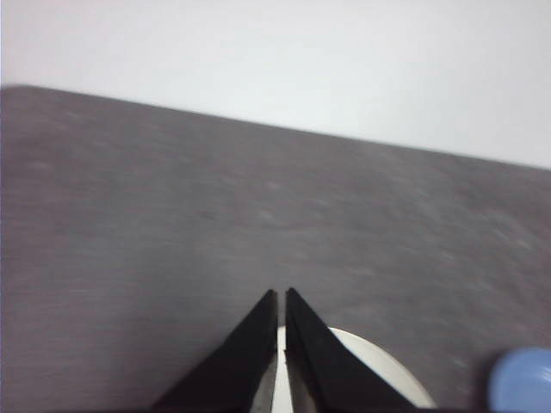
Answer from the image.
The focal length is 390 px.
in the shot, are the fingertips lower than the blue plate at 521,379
no
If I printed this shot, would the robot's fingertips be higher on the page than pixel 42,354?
yes
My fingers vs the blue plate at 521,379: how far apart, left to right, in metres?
right: 0.244
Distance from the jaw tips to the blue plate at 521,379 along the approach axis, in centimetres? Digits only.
20.9
